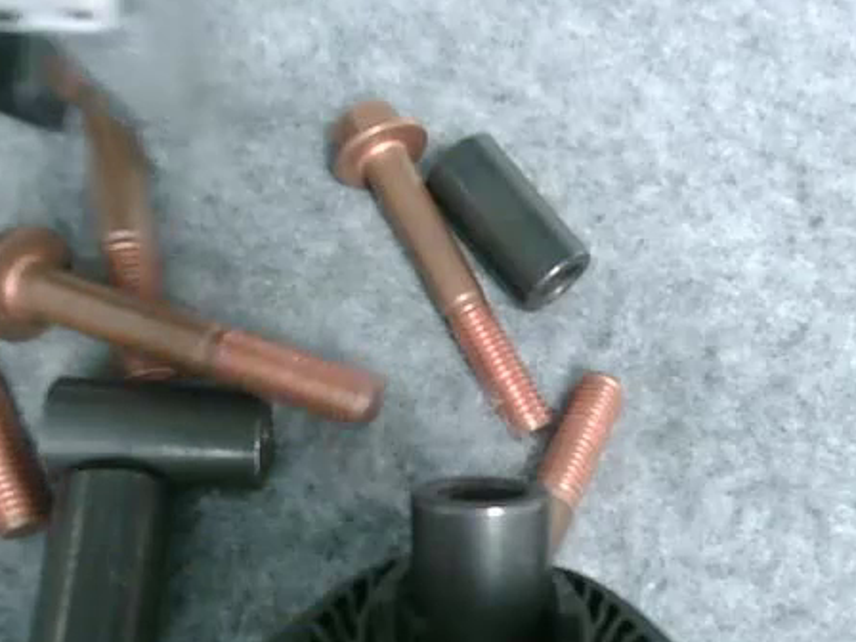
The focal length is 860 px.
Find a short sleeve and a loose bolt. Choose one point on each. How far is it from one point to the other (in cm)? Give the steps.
Short sleeve: pixel (507, 218), depth ≈ 16.6 cm
Loose bolt: pixel (440, 272), depth ≈ 16.7 cm
Gap across the image ≈ 1.7 cm
Depth gap = 16.7 - 16.6 = 0.1 cm
Distance = sqrt(gap across the image^2 + depth gap^2) = sqrt(1.7^2 + 0.1^2) = 1.7 cm
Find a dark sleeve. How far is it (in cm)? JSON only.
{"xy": [478, 633], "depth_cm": 11.2}
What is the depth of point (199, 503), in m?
0.15
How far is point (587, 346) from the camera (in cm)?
17.6
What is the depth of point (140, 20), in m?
0.13
